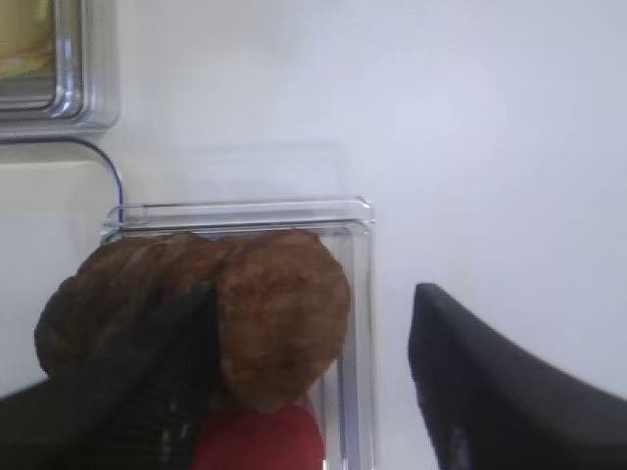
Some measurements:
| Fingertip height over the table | 16cm |
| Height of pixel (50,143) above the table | 2cm |
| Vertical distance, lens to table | 28cm |
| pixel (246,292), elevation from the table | 6cm |
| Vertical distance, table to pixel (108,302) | 7cm |
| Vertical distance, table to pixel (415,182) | 0cm |
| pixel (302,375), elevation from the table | 4cm |
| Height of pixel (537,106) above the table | 0cm |
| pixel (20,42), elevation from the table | 5cm |
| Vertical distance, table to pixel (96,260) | 6cm |
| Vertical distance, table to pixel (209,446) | 5cm |
